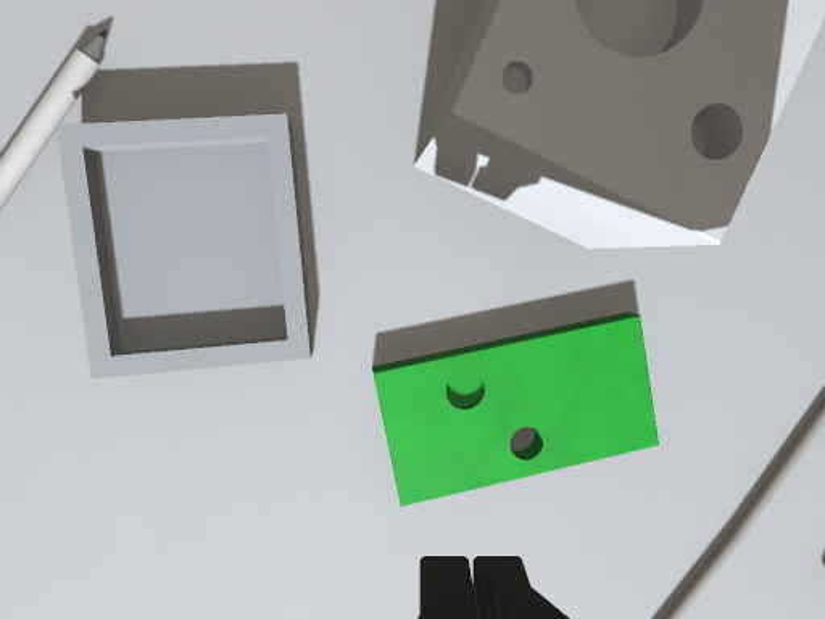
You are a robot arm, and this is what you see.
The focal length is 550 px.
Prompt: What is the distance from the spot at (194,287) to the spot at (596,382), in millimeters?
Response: 137mm

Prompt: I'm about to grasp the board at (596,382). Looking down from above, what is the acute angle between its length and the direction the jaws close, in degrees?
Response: 10 degrees

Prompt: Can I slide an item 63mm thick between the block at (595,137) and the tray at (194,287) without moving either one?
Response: No

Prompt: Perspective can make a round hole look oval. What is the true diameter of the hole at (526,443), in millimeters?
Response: 12mm

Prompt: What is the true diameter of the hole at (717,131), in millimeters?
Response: 12mm

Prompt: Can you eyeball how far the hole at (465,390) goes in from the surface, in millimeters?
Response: 3mm

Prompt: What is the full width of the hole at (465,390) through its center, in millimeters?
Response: 13mm

